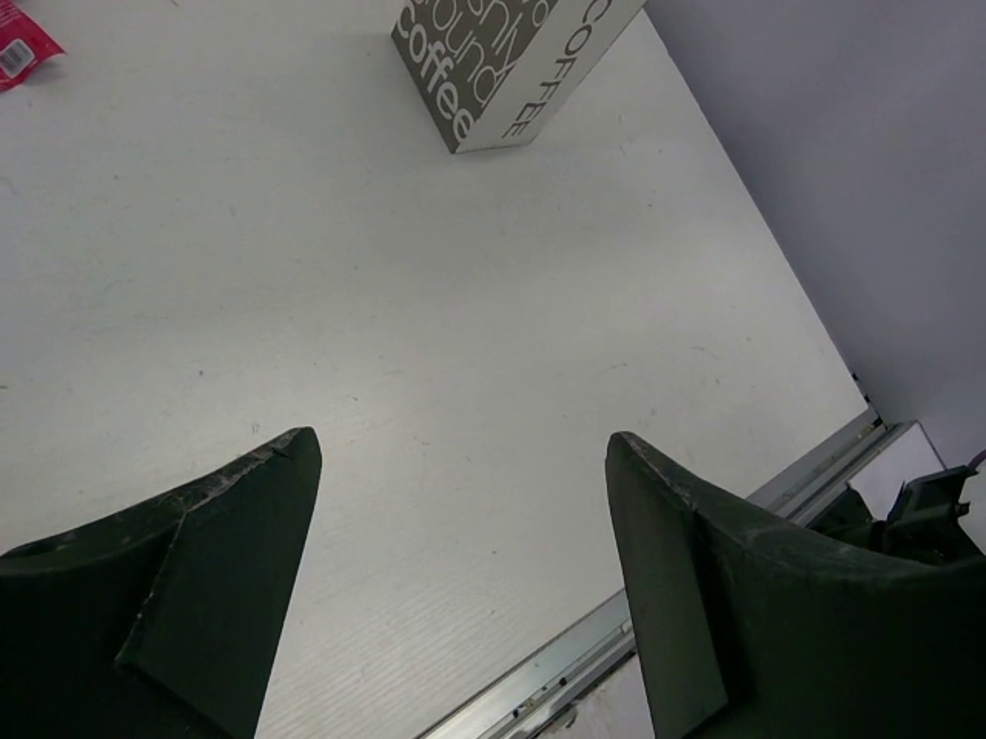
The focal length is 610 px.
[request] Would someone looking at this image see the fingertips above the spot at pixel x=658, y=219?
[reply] no
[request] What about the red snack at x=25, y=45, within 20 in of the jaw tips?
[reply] yes
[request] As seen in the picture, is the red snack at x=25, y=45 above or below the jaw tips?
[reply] above
